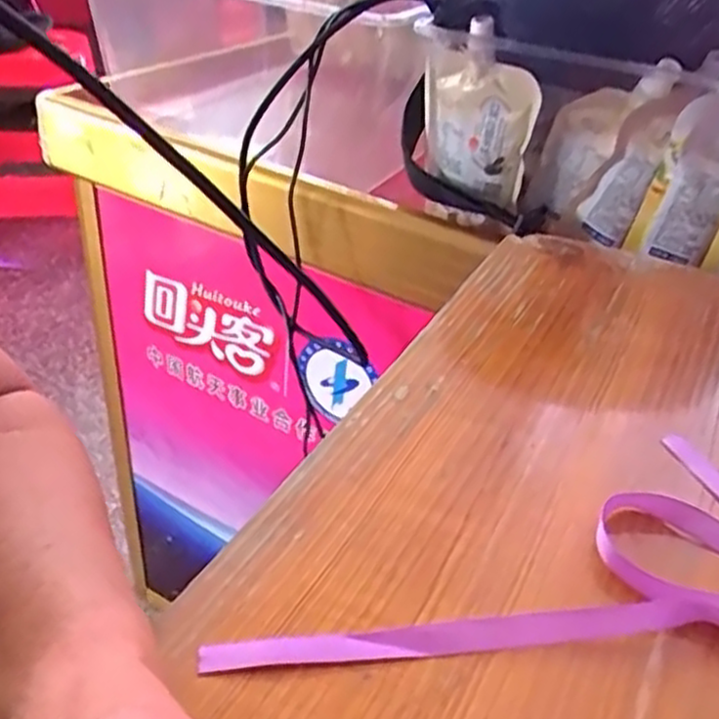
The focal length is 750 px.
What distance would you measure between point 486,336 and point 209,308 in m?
0.408

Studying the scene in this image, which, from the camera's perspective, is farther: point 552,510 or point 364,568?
point 552,510

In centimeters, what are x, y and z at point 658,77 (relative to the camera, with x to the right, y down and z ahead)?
(18.1, -17.0, 45.6)

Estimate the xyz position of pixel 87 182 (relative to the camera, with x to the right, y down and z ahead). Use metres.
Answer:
(-0.266, -0.173, 0.737)

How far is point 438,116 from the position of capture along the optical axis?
21.46 inches

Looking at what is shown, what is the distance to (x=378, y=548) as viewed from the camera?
0.856ft

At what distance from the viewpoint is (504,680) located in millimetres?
220

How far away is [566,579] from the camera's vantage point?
0.257 meters

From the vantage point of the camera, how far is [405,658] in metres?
0.223

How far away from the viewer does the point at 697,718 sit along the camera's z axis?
21.1 cm

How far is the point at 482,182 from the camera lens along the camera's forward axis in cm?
55.1

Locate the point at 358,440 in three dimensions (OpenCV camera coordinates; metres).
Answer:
(-0.001, 0.034, 0.314)

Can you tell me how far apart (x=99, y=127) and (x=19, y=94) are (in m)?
1.239

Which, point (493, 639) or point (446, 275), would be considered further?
point (446, 275)

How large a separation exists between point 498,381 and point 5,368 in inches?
8.35

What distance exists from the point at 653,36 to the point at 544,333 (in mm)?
211

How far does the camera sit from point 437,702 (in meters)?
0.215

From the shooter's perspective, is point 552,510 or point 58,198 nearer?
point 552,510

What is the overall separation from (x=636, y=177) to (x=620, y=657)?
0.382 metres

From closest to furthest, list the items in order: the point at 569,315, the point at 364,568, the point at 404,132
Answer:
the point at 364,568 → the point at 569,315 → the point at 404,132

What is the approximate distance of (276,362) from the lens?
0.709 m

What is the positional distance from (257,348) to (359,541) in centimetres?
46.8

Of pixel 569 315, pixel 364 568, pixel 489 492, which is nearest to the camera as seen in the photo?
pixel 364 568
